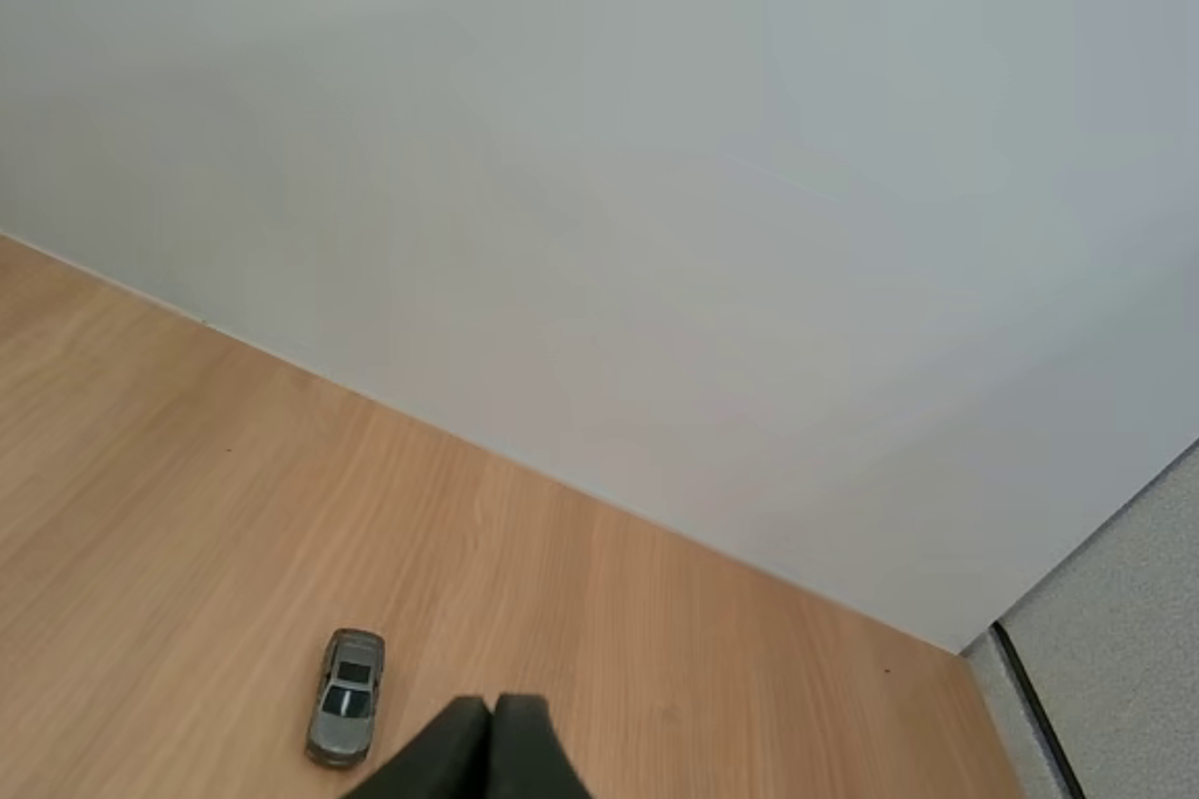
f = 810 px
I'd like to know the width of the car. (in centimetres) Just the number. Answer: 2.6
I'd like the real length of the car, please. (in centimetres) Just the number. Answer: 6.3
